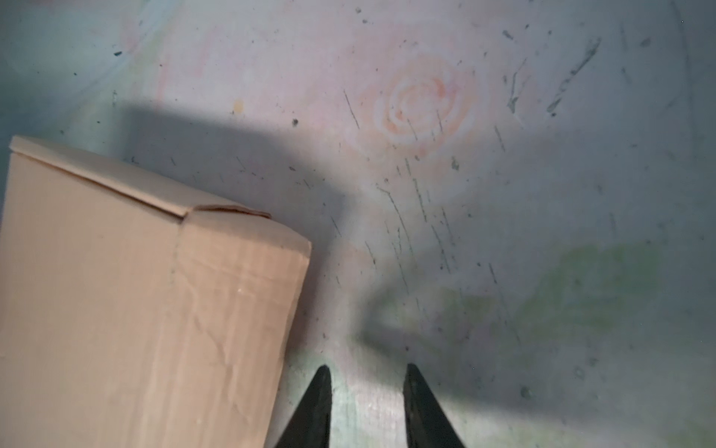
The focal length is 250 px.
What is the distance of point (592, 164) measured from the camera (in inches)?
3.63

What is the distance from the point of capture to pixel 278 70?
0.121m

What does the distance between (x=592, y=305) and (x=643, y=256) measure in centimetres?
2.3

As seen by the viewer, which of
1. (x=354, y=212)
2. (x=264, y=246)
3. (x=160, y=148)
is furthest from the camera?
(x=160, y=148)

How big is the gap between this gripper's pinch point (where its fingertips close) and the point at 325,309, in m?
0.034

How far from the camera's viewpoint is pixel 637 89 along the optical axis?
0.089 metres

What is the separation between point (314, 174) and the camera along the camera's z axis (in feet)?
0.385

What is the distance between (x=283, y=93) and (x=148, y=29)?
0.093 meters

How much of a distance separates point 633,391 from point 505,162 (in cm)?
9.0

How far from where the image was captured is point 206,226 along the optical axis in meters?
0.079

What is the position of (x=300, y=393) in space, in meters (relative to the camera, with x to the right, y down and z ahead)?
(-0.031, 0.071, 0.121)

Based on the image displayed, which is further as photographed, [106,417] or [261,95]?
[261,95]

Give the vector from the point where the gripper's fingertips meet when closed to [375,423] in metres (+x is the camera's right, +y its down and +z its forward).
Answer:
(0.006, 0.028, 0.018)

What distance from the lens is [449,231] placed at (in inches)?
4.10

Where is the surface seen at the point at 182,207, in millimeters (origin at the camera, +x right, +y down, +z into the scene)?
(-58, -8, 80)

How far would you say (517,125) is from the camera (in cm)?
9.8

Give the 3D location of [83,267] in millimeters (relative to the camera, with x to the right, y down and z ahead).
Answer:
(-104, 11, 93)

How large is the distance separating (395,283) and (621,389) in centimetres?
8.8

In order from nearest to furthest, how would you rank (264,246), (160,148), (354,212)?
(264,246)
(354,212)
(160,148)

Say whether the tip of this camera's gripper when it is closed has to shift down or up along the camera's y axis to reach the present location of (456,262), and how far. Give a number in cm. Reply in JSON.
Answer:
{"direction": "up", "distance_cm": 4.0}

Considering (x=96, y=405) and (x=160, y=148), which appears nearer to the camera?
(x=96, y=405)

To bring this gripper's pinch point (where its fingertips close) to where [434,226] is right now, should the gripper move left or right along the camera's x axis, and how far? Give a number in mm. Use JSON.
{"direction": "right", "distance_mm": 30}

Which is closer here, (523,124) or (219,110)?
(523,124)

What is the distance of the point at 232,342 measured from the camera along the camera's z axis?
86mm

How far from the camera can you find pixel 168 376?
3.33 inches

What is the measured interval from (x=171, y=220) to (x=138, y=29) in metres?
0.136

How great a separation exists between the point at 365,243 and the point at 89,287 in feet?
0.342
